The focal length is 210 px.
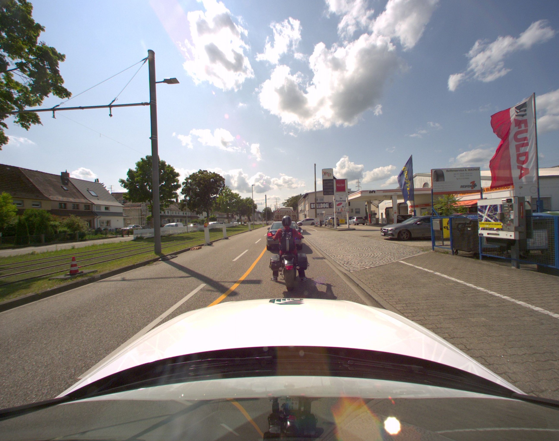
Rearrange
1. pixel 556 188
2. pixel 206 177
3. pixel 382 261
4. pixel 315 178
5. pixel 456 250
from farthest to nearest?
1. pixel 206 177
2. pixel 315 178
3. pixel 556 188
4. pixel 456 250
5. pixel 382 261

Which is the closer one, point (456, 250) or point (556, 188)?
point (456, 250)

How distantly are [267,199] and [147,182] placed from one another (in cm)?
4782

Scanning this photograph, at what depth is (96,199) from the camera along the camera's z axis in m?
38.6

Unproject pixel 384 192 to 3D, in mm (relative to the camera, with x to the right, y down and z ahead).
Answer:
(13682, -3553, 28309)

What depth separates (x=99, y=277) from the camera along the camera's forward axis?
6332mm

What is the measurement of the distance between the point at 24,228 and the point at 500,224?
32037 millimetres

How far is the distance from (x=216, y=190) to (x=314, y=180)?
20.1 metres

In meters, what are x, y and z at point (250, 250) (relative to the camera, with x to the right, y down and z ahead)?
(-1.70, 1.58, 10.84)

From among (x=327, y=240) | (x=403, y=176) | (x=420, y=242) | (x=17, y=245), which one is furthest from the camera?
(x=17, y=245)

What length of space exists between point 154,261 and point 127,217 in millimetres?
49704

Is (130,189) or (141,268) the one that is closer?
(141,268)

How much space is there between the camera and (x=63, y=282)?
5.57m

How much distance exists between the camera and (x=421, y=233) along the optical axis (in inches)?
467

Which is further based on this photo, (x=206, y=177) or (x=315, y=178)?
(x=206, y=177)

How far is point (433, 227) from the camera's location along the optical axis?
8.05 meters

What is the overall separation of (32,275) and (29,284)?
235 centimetres

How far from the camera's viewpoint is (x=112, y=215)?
39967 millimetres

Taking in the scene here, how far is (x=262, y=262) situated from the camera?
7595 mm

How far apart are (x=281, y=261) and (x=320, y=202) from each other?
46098 millimetres

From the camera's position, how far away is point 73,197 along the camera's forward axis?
34556 mm

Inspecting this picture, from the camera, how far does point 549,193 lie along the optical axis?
20337 mm

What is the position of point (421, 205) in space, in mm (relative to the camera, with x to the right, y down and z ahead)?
(22547, -2232, 34205)
